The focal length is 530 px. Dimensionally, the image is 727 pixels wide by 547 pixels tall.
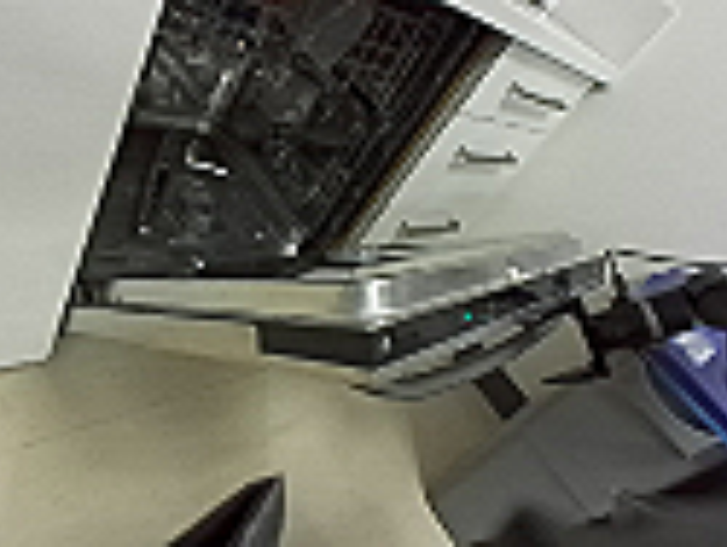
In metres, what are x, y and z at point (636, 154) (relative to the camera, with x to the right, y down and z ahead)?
(0.662, -0.289, 1.290)

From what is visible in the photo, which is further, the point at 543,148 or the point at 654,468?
the point at 543,148

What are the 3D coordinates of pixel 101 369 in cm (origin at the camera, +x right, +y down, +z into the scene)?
(-52.9, 19.4, 105.8)

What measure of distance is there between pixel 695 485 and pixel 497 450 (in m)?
0.364

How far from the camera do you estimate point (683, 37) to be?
1198 mm

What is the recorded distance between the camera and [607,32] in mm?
1284

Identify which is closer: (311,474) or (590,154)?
(311,474)

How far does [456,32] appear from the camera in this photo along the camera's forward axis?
968mm

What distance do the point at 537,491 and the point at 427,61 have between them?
883 mm

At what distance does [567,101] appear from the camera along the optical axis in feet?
4.122

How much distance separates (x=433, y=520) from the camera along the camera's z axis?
1.250 m

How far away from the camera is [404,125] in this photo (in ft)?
3.527

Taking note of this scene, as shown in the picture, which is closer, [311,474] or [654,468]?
[654,468]

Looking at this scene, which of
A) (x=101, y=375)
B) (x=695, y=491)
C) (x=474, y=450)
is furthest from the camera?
(x=474, y=450)

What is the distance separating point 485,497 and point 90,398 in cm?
85.3

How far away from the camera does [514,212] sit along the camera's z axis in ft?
4.927

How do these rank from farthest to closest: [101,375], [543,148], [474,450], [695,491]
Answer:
[543,148] > [474,450] > [101,375] > [695,491]

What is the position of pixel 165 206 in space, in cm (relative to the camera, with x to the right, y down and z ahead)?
(-39.9, -13.5, 105.9)

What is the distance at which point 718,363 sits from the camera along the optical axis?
87.2 cm

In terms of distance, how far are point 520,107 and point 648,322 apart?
23.52 inches

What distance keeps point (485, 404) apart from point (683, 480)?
783 mm

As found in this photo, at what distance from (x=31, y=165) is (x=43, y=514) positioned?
57.9 cm

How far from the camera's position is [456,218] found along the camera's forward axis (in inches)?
57.75
